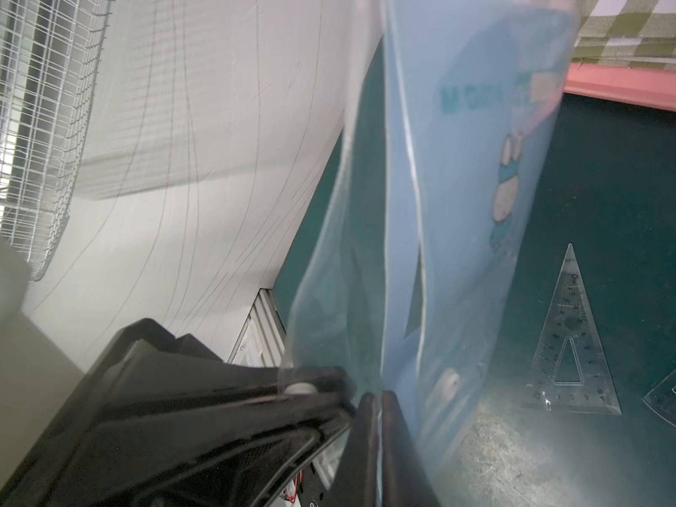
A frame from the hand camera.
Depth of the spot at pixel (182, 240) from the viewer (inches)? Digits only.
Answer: 21.8
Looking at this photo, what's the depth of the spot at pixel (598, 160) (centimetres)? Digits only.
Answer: 21.7
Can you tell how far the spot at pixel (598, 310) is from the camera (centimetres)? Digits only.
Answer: 20.2
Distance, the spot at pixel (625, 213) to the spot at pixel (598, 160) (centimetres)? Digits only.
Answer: 5.0
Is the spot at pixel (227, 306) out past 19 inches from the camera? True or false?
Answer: true
